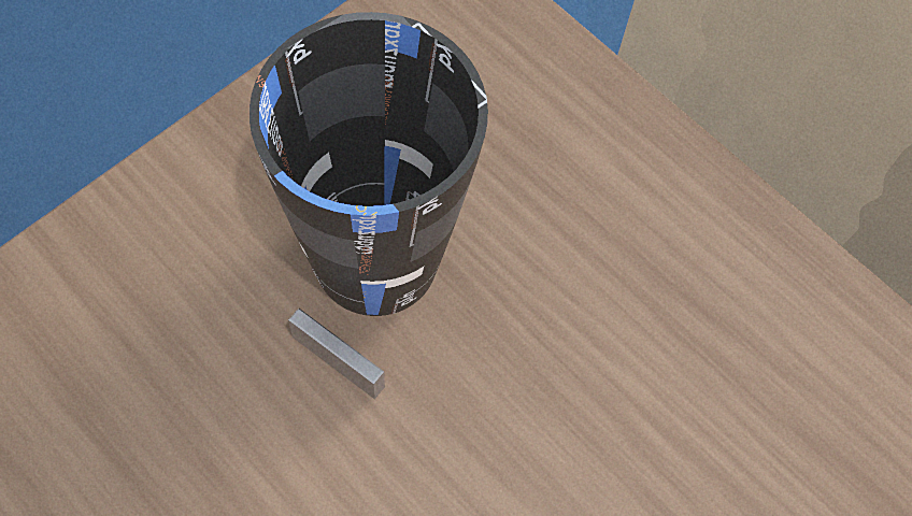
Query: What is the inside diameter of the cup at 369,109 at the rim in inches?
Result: Approximately 3.5 inches
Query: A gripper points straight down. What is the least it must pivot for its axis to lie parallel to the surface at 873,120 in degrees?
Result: Approximately 0°
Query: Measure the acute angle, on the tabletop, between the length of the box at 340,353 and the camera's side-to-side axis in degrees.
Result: Approximately 37°
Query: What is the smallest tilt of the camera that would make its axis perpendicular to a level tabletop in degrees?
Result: Approximately 25°
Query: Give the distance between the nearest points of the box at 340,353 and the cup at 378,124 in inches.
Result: Approximately 0.7 inches
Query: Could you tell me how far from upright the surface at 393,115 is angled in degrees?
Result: Approximately 6°
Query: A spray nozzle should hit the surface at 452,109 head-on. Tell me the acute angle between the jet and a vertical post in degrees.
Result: Approximately 84°
